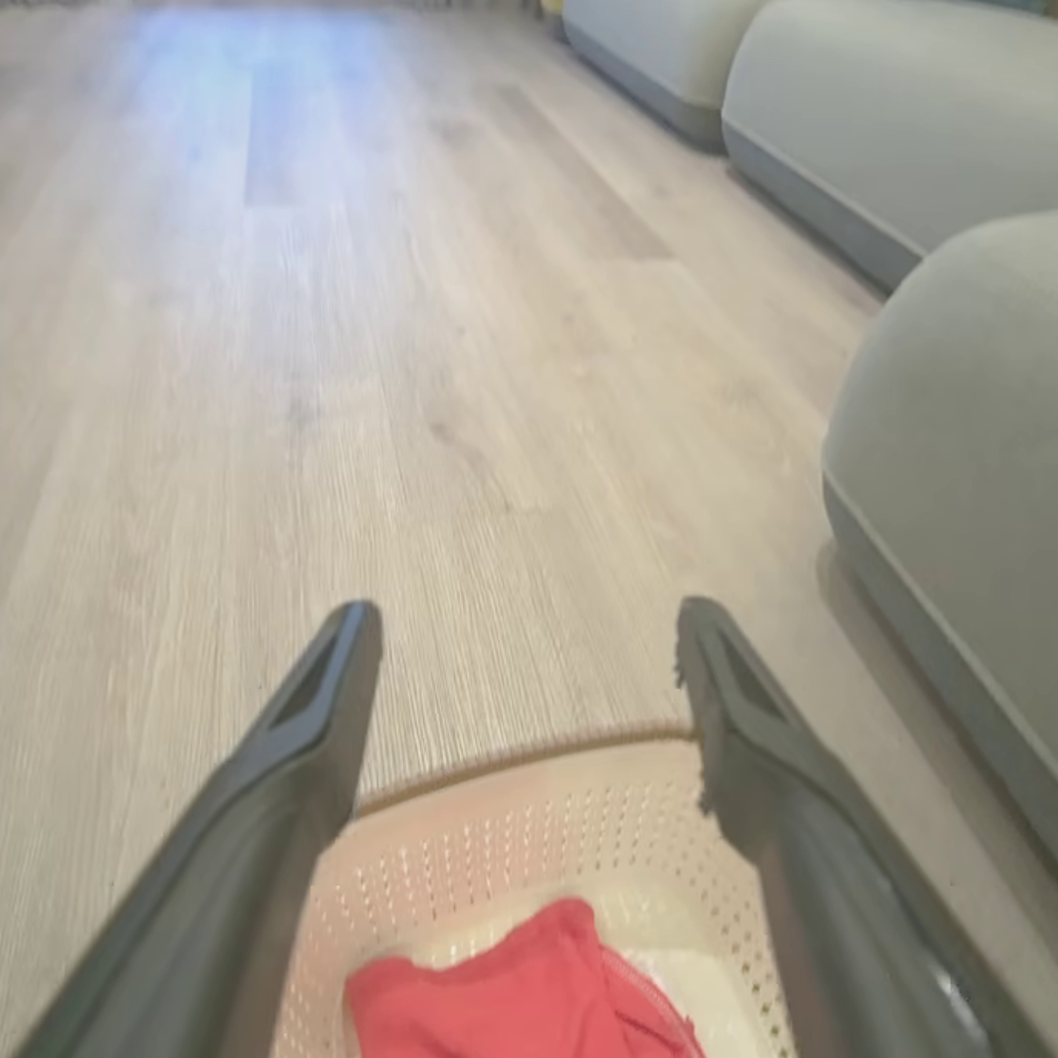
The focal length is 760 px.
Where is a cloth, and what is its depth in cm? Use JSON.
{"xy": [532, 1028], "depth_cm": 39.4}
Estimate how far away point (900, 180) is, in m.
1.138
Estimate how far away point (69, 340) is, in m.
0.984
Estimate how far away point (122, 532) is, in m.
0.731
